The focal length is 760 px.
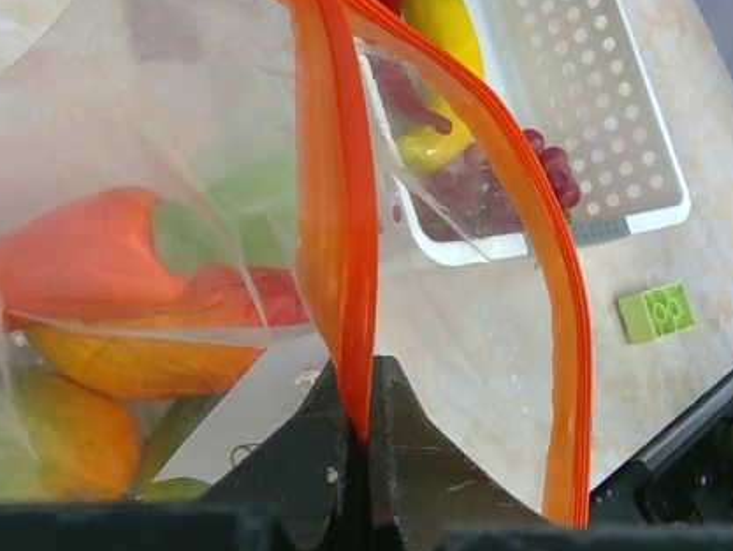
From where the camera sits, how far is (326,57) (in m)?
0.13

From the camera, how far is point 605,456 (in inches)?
18.39

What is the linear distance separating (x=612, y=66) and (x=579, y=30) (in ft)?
0.11

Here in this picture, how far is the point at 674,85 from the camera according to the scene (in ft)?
2.05

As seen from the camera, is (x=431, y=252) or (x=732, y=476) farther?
(x=732, y=476)

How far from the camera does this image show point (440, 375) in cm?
41.7

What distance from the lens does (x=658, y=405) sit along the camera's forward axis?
1.663 feet

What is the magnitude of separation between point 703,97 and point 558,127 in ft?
0.75

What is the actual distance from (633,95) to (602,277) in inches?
4.81

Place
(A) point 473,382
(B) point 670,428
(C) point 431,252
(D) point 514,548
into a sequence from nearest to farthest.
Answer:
(D) point 514,548, (C) point 431,252, (A) point 473,382, (B) point 670,428

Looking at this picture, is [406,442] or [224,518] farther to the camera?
[406,442]

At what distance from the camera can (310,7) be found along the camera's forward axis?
0.13 meters

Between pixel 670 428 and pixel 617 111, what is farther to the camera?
pixel 670 428

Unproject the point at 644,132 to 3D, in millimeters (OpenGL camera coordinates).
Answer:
(166, 85, -454)

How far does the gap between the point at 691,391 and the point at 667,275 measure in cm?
8.4

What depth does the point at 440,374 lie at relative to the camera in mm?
417

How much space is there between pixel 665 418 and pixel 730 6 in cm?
42.7

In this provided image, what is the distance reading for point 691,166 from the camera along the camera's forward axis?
1.990ft

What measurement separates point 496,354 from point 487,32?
22.1 cm

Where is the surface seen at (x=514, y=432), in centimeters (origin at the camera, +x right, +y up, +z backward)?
(8.4, -8.9, -43.4)

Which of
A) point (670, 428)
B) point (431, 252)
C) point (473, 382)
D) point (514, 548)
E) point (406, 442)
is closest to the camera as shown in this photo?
point (514, 548)

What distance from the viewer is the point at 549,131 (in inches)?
19.69

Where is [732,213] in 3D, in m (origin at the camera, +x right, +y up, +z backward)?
(0.299, 0.050, -0.620)
